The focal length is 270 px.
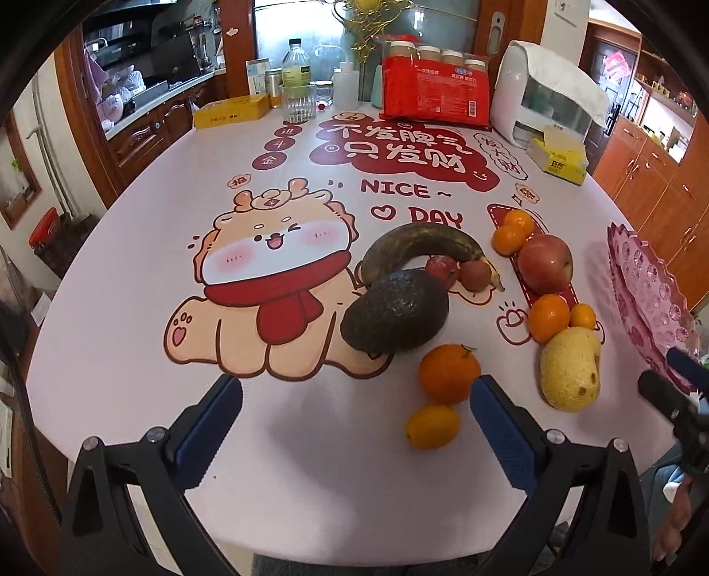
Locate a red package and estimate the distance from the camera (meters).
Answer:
[437,95], 0.456 meters

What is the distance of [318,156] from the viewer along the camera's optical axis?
38.6 cm

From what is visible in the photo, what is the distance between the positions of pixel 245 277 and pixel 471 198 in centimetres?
31.3

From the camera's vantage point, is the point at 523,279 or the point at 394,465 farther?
the point at 523,279

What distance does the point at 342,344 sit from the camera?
0.213 metres

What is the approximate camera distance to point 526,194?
373 mm

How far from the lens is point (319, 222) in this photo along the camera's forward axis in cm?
29.3

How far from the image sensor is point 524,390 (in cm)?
19.3

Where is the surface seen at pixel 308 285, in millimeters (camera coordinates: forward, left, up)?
(244, 40, 14)

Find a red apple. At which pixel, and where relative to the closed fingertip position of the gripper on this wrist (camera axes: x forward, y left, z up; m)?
[545,262], offset (0.084, -0.187, 0.071)

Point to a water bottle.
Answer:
(298,82)

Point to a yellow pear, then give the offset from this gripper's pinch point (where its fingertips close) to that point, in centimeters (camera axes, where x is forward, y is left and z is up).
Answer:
[570, 368], offset (2.1, -16.4, -1.6)

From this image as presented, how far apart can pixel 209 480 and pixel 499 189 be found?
1.679 ft

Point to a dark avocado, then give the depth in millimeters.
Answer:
(395, 316), 181 millimeters

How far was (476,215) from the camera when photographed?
0.321 m

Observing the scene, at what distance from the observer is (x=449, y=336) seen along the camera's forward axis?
8.70 inches

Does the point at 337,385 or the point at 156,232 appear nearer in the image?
the point at 337,385

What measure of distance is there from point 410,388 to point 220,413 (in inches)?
5.70

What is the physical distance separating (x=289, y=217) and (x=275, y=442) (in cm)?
23.5

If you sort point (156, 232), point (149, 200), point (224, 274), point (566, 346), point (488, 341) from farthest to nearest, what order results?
point (149, 200) → point (156, 232) → point (224, 274) → point (488, 341) → point (566, 346)

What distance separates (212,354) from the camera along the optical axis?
0.661 ft

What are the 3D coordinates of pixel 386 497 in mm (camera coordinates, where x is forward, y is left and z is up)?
(149, -23, -134)

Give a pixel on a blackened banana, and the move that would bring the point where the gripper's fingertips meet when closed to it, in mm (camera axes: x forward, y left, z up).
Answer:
(421, 247), offset (119, -65, 85)
